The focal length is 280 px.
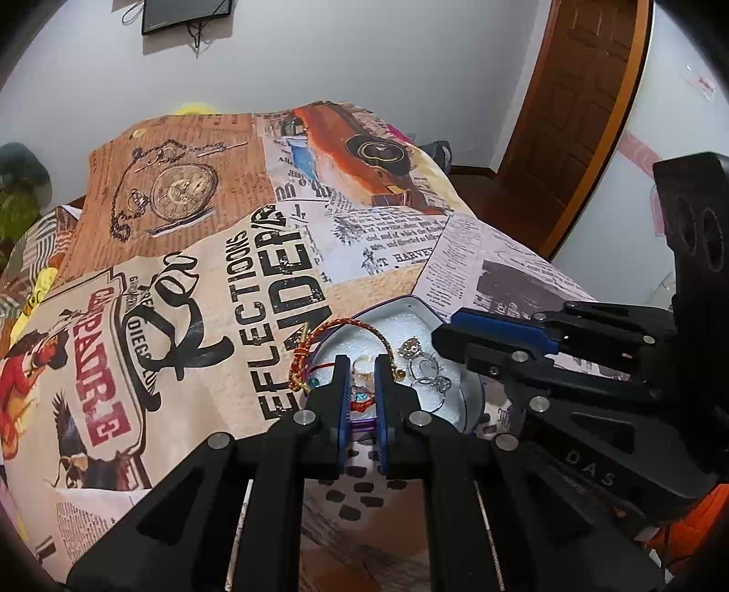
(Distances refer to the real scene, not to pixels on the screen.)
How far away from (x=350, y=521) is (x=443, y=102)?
6.132 feet

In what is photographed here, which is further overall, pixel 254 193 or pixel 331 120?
pixel 331 120

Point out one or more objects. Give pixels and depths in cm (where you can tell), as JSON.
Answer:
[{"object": "open tin", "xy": [401, 300], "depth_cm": 18.4}, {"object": "blue bead", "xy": [362, 399], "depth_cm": 14.3}, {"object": "red-and-gold braided bracelet", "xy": [351, 322]}, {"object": "brown door", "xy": [574, 114]}, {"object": "bedspread", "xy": [205, 273], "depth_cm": 21.2}]

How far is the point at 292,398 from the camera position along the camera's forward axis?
6.28 inches

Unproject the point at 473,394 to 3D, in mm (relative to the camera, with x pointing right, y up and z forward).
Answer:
(63, -59, 147)

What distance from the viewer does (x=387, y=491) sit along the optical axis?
0.405ft

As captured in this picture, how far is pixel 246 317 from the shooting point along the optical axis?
0.623 feet

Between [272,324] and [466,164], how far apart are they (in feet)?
6.951

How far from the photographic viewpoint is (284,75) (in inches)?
37.92

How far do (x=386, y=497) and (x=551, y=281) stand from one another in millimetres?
265

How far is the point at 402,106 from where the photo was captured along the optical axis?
1322 millimetres

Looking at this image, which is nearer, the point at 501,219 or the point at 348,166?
the point at 348,166

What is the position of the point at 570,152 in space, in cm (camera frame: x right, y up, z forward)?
(131.6, 90.5, 125.6)

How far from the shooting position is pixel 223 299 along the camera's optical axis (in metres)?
0.191

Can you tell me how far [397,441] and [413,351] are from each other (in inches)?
3.75

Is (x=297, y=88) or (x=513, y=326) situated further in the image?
(x=297, y=88)

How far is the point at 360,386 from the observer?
14.8cm

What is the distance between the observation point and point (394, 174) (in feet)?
1.887
